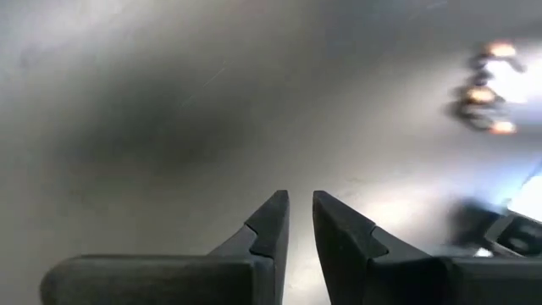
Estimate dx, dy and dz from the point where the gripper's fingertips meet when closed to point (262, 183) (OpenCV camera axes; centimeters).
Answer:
(-1.6, -0.2, 5.6)

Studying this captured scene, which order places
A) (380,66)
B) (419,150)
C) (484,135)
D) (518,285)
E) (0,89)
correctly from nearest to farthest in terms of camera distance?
1. (518,285)
2. (0,89)
3. (380,66)
4. (419,150)
5. (484,135)

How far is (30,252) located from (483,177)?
0.349m

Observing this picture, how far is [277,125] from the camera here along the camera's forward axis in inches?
6.30

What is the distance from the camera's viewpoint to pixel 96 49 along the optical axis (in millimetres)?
116

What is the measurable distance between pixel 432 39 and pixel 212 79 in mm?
161

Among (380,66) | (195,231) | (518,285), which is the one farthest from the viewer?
(380,66)

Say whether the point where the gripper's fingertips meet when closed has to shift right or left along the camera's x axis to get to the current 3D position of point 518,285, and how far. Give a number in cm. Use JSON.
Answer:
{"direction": "right", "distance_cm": 2.1}

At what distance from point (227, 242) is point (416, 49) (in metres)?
0.192

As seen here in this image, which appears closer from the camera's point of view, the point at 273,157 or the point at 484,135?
the point at 273,157

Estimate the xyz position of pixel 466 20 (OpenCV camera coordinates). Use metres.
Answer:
(0.145, -0.101, 0.204)

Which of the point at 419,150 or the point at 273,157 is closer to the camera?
the point at 273,157

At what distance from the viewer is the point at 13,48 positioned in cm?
10.5

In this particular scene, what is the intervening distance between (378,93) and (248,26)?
0.326ft

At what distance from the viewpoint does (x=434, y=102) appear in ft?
0.694

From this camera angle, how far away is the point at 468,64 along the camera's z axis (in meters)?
0.218

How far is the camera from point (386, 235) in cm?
6.8

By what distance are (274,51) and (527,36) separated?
0.247m

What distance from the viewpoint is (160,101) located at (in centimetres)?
13.1

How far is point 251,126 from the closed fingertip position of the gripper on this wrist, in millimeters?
61

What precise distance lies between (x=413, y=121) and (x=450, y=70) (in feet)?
0.168

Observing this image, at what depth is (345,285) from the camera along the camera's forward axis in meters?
0.066

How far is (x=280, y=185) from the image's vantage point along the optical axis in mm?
171

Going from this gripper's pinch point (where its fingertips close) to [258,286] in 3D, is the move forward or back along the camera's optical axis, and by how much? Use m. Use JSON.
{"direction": "back", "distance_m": 0.066}

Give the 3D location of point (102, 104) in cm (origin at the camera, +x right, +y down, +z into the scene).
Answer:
(-7.6, -2.3, 12.2)

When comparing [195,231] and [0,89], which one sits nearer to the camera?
[0,89]

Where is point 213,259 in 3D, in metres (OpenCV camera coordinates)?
(-0.008, 0.014, 0.036)
